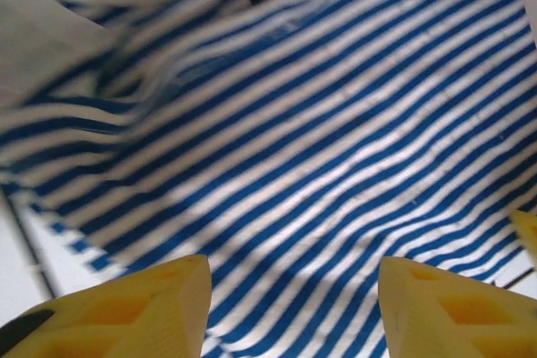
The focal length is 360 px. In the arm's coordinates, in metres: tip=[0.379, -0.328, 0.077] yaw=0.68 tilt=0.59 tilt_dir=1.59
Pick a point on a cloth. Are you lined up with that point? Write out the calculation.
Cloth: at (336, 108)
Going straight down, the gripper lands at: (244, 229)
Gap right in the image ≈ 0.039 m
Gap up in the image ≈ 0.048 m
Image right, in the arm's axes = (cos(yaw), sin(yaw)) = (cos(0.68), sin(0.68)) = (0.778, 0.629)
Image up, in the arm's axes = (-sin(yaw), cos(yaw)) = (-0.629, 0.778)
Move = gap right * image right + gap up * image up = 0.039 * (0.778, 0.629) + 0.048 * (-0.629, 0.778) = (0.000, 0.062) m
Target = tip + move = (0.379, -0.328) + (0.000, 0.062) = (0.379, -0.266) m
Distance to move = sqrt(0.000^2 + 0.062^2) = 0.062 m
Lined up (within 0.02 m)? 0.062 >= 0.02, so no
